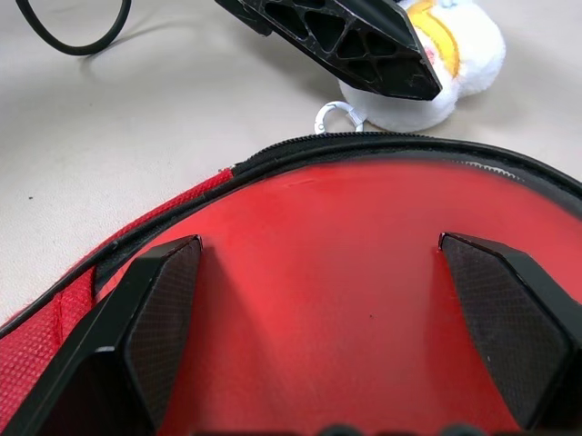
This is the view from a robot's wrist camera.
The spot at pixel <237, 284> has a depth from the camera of 98 mm.
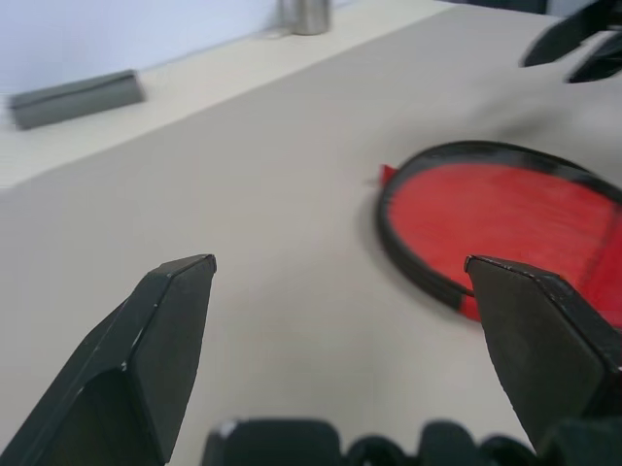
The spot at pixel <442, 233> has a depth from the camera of 286 mm.
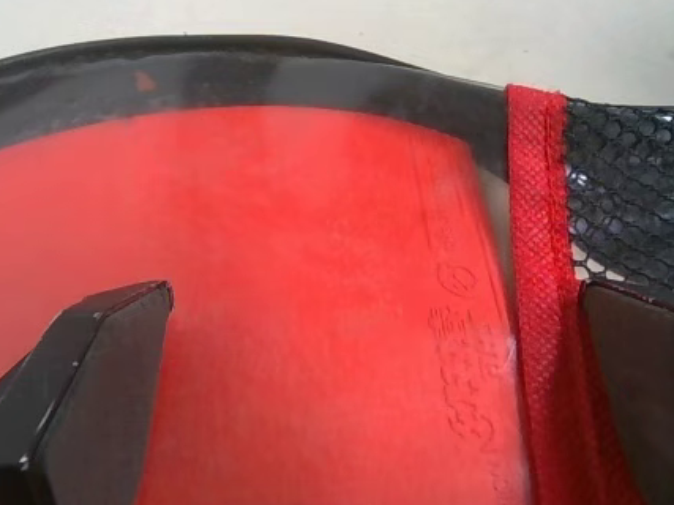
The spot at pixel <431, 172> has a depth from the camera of 128 mm.
